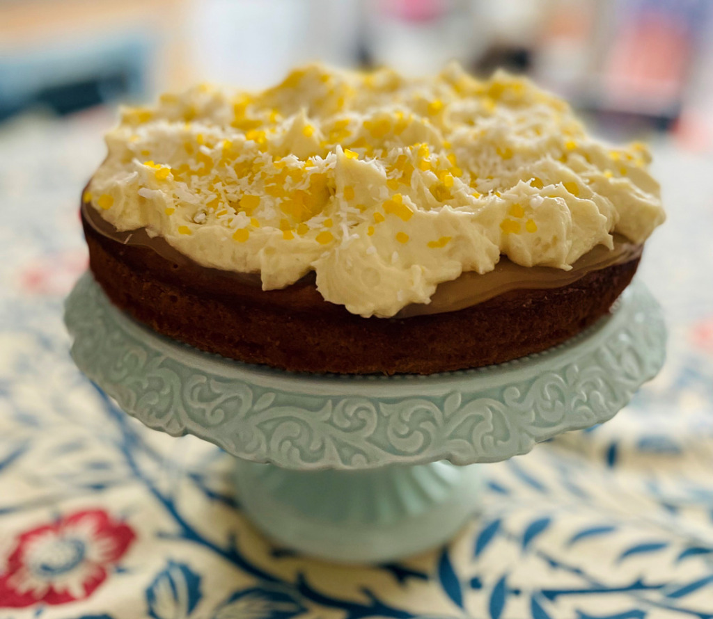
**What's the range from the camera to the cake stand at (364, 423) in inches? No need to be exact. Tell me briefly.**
Approximately 16 inches.

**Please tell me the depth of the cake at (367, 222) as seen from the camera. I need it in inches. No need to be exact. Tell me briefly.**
About 16 inches from the camera.

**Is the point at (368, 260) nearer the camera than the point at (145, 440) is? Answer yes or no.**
Yes

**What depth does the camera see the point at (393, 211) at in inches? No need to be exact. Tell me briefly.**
16 inches.

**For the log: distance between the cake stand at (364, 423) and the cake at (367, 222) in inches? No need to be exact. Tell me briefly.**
Best guess: 3 inches.

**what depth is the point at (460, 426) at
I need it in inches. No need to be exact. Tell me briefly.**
16 inches or so.

